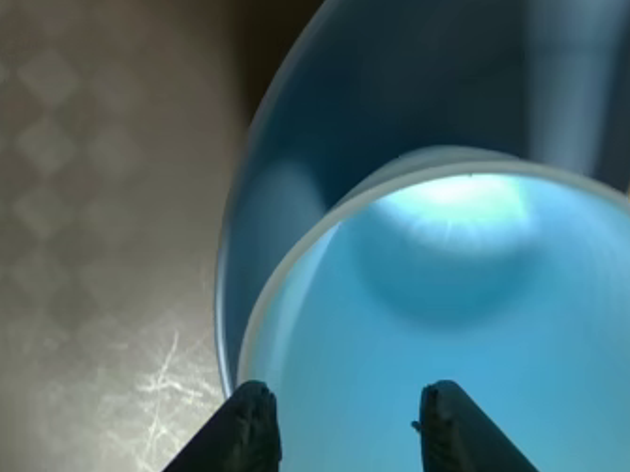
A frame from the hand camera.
farther target (the spot at (220, 275), the spot at (399, 123)):
The spot at (399, 123)
the spot at (535, 104) camera depth:
17 centimeters
the spot at (226, 471) depth value:
7 centimeters
more remote of the spot at (429, 42) and the spot at (115, 303):
The spot at (115, 303)
the spot at (17, 219) camera distance:
17 centimeters
the spot at (115, 303) to the spot at (399, 123) dist:
9 centimeters
Euclidean the spot at (17, 219)–the spot at (535, 104):
15 centimeters
